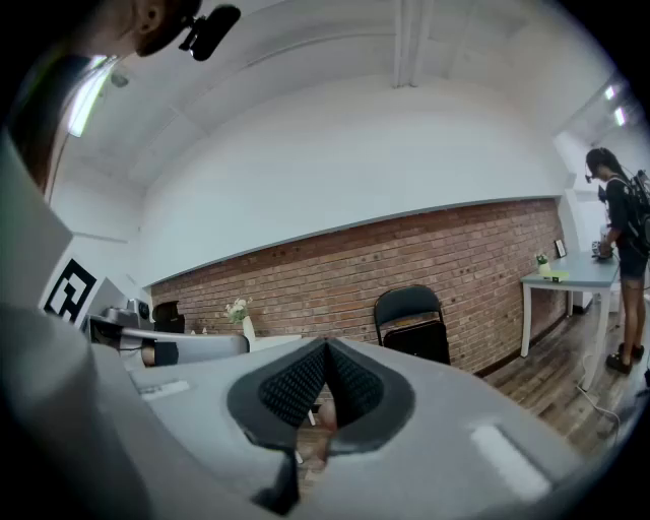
From the look of it, pixel [269, 296] is 112 cm from the camera.
From the look of it, pixel [279, 265] is 112 cm from the camera.
From the look of it, pixel [274, 201] is 101 cm from the camera.
From the look of it, pixel [251, 261] is 117 cm from the camera.
